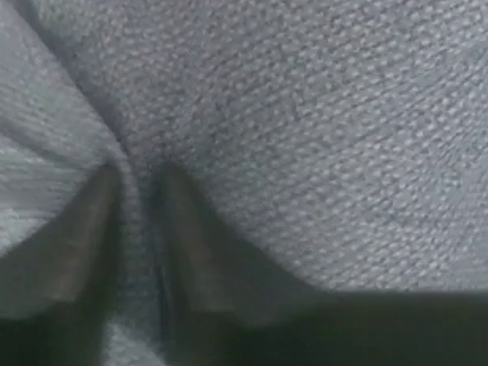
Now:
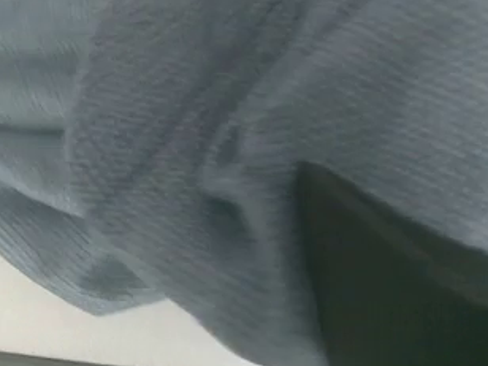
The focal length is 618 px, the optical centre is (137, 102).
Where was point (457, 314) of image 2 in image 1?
on the gripper
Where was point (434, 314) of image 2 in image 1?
on the gripper
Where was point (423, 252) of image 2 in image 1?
on the gripper
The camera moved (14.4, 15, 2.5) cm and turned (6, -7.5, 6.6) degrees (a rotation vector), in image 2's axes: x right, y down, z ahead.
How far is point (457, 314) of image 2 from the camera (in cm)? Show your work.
Same point in image 1: it moves with the camera, so can't triangulate
Estimated depth ≈ 7.1 cm
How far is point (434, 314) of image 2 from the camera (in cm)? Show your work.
Same point in image 1: it moves with the camera, so can't triangulate
Estimated depth ≈ 7.7 cm
